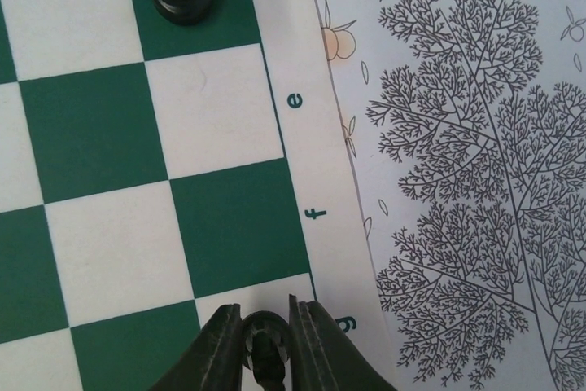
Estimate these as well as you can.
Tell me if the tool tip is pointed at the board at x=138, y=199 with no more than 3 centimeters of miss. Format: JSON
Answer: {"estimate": false}
